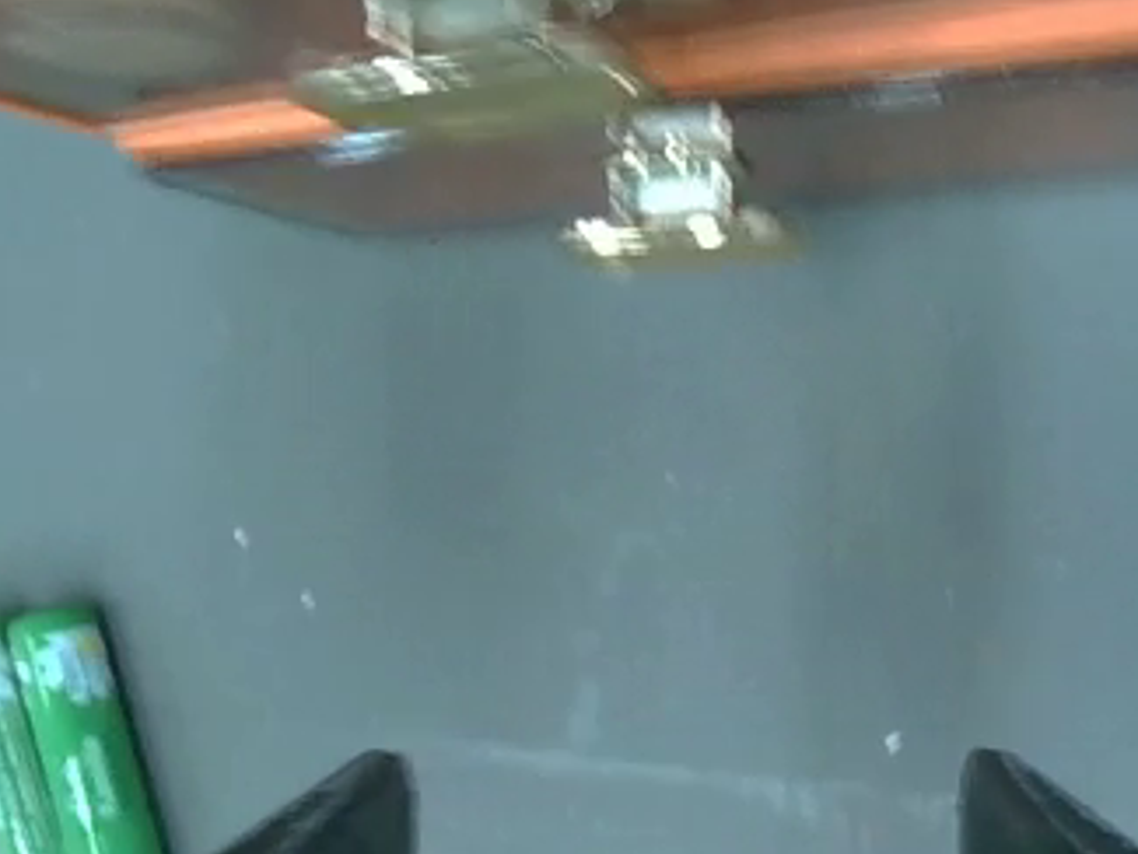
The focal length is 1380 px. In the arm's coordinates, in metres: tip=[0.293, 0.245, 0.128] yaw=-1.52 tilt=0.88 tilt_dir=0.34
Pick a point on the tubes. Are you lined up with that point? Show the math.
Tubes: at (50, 757)
Spot straight below the gripper: (897, 673)
Gap right in the picture ≈ -0.182 m
Gap up in the picture ≈ -0.024 m
Picture right, in the arm's axes = (cos(yaw), sin(yaw)) = (cos(-1.52), sin(-1.52)) = (0.051, -0.999)
Picture up, in the arm's axes = (-sin(yaw), cos(yaw)) = (0.999, 0.051)
Move = gap right × picture right + gap up × picture up = -0.182 × (0.051, -0.999) + (-0.024) × (0.999, 0.051) = (-0.033, 0.181) m
Goal = tip + move = (0.293, 0.245) + (-0.033, 0.181) = (0.260, 0.426) m
Distance to move = √((-0.033)² + 0.181²) = 0.184 m
Lined up (within 0.02 m)? 0.184 ≥ 0.02, so no
